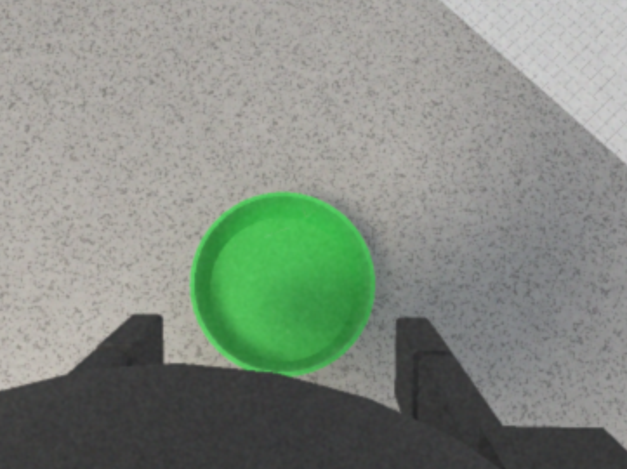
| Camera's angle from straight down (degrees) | 15° |
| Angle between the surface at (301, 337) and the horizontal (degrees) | 0° |
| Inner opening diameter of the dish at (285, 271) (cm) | 8.3 centimetres |
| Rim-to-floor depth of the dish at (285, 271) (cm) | 2.3 centimetres |
